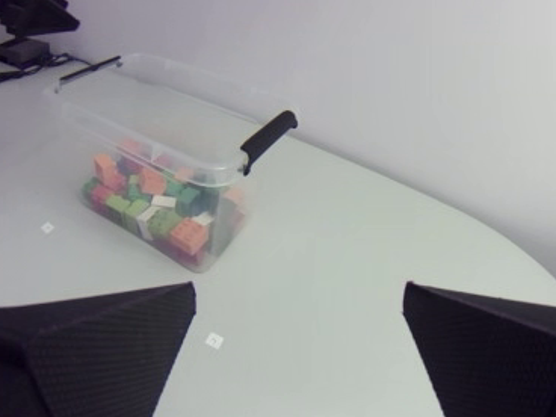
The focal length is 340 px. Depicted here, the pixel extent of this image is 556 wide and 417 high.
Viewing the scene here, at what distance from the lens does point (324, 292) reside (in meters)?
0.42

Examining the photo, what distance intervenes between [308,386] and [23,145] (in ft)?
2.07

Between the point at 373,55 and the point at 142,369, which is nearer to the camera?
the point at 142,369

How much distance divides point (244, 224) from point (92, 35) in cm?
77.8

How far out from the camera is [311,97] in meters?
0.65

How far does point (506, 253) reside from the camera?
54.9 cm

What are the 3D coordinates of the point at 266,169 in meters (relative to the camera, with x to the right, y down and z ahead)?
(-0.020, -0.067, 0.596)

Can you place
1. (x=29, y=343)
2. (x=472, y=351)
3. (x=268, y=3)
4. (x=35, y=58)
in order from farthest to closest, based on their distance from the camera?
(x=35, y=58), (x=268, y=3), (x=472, y=351), (x=29, y=343)

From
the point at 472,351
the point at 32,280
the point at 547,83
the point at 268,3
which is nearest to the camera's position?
the point at 472,351

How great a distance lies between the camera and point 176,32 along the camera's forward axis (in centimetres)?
68.9

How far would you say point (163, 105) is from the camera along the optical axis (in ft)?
1.56

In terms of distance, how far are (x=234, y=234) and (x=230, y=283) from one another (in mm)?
72

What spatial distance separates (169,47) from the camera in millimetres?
719

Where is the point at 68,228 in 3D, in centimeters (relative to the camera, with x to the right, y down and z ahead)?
(-28.8, 2.9, 41.0)

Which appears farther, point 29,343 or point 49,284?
point 49,284

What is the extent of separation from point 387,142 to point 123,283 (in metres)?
0.52

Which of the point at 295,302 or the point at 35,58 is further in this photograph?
the point at 35,58

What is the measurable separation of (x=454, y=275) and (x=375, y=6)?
18.56 inches

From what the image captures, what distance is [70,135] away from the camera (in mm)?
567

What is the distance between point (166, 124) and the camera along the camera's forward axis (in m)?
0.49

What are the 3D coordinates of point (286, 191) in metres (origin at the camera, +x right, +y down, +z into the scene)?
(0.014, -0.028, 0.563)

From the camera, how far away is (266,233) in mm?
482

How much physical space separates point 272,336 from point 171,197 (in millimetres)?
184
